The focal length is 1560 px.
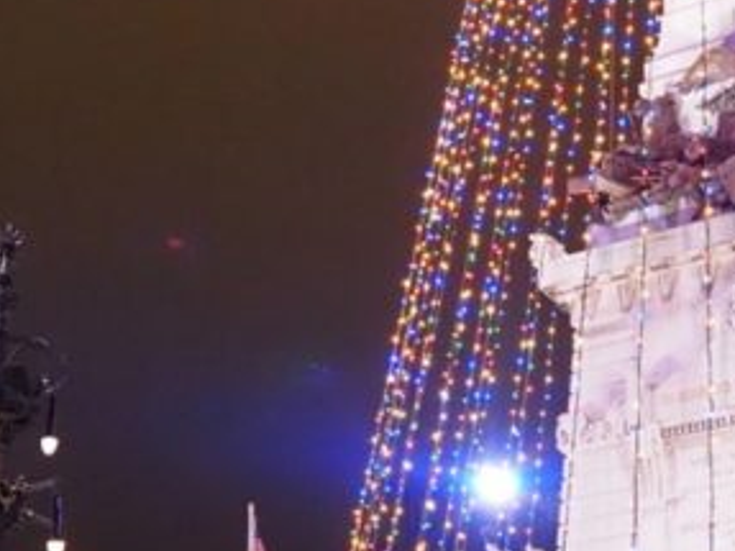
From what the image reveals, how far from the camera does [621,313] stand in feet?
87.2

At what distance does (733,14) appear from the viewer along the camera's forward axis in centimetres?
2987

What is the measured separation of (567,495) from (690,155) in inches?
254

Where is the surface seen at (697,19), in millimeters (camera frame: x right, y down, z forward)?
(6460, -5006, 30434)

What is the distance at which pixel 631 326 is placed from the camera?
26.3 meters

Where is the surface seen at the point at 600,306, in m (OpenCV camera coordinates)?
(4.01, 0.53, 26.78)

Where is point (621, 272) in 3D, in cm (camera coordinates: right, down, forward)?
(434, -4, 2667)

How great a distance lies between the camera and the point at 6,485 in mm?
16958

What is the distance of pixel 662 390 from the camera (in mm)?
25265

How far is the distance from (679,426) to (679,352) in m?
1.36

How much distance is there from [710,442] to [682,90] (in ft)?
26.0

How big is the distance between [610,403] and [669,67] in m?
7.60

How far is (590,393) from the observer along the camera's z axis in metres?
26.1

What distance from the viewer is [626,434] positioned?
25.2 metres

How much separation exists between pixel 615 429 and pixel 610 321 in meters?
2.08

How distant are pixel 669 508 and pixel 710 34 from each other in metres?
10.2

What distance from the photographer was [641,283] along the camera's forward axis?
26.4m

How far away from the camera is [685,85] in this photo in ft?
96.3
